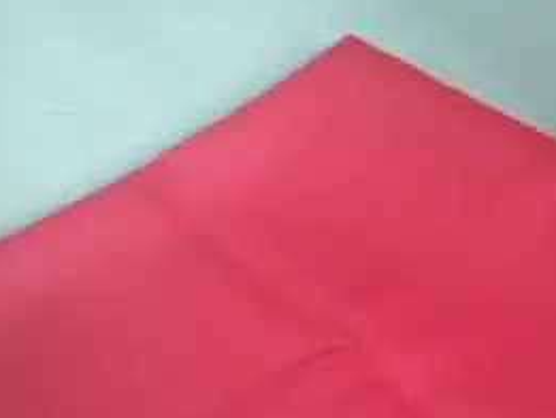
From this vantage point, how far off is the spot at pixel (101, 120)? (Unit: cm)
roughly 62 centimetres

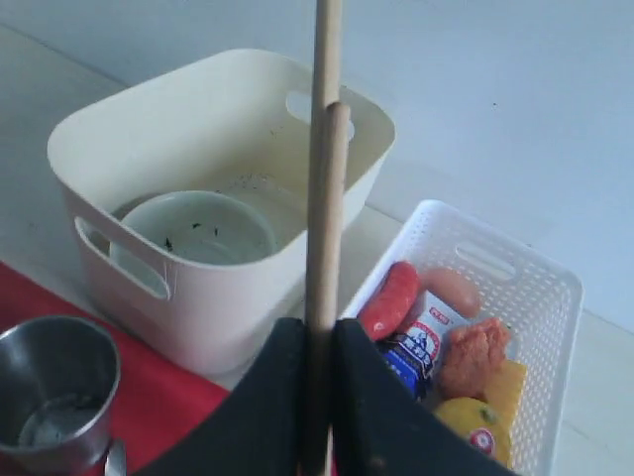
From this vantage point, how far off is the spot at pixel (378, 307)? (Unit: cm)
roughly 37 centimetres

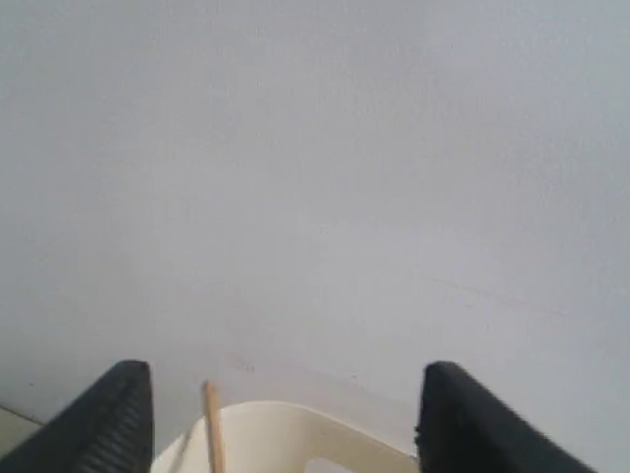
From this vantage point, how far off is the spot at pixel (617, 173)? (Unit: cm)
roughly 28 centimetres

